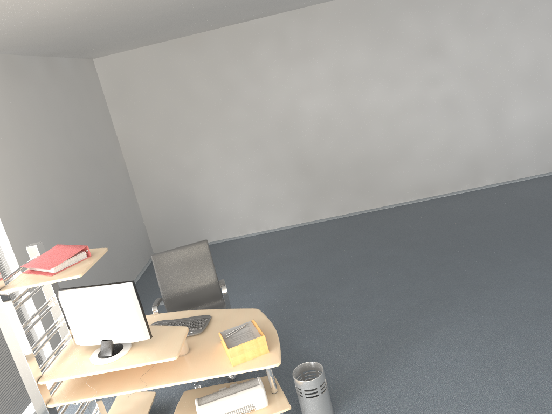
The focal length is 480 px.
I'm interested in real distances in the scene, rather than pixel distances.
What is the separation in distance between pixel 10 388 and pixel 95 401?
1.03 m

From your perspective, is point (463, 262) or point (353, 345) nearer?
point (353, 345)

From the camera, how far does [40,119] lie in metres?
4.97

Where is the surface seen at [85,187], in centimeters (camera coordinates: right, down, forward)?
(-225, -23, 565)

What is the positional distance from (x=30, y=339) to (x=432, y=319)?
3493mm

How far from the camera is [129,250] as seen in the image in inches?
257

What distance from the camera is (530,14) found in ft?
20.8

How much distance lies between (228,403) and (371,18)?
17.5 ft

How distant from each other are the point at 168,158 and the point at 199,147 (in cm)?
50

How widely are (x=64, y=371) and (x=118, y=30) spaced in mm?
3392

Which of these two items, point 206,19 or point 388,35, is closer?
point 206,19

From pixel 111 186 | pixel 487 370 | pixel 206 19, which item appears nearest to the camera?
pixel 487 370

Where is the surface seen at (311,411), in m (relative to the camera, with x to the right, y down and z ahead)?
(0.23, 1.33, 3.10)

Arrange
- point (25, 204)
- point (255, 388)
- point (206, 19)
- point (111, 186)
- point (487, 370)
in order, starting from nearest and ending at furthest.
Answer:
1. point (255, 388)
2. point (487, 370)
3. point (25, 204)
4. point (206, 19)
5. point (111, 186)

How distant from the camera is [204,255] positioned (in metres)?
4.04

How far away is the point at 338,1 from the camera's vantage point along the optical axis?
6356 mm

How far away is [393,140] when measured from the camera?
684 cm

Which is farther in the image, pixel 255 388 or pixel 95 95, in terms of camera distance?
pixel 95 95

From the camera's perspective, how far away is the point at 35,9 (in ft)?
10.4

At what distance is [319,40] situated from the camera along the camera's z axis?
21.3ft

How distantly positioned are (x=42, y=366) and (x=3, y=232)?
1684 mm

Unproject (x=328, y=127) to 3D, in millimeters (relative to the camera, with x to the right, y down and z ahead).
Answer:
(742, -1134, 6816)

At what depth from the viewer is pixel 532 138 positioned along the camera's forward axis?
267 inches
